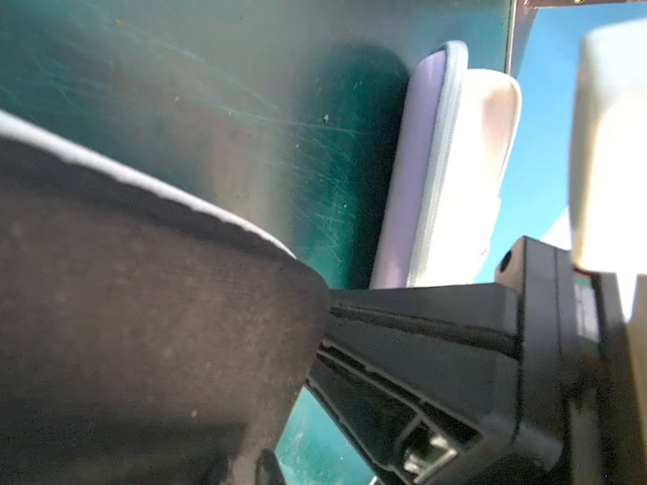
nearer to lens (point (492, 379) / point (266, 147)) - Point (492, 379)
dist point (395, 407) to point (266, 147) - 8.5 centimeters
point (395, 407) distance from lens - 12.6 centimeters
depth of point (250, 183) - 12.9 centimeters
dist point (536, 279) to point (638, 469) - 4.7 centimeters
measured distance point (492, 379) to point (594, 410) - 2.8 centimeters
